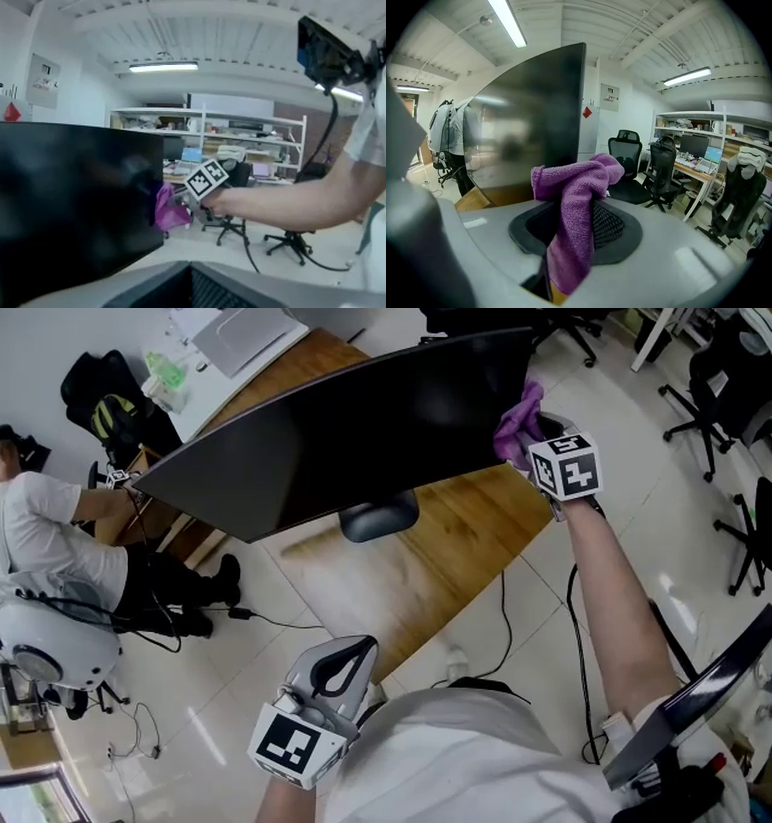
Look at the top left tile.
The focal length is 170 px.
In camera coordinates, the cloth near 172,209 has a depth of 458 millimetres.
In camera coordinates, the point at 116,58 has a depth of 2880 millimetres.
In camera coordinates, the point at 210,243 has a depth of 1776 millimetres.
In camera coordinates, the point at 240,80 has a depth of 3208 millimetres.
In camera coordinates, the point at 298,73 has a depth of 2885 millimetres.
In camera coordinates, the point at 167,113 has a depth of 3150 millimetres.
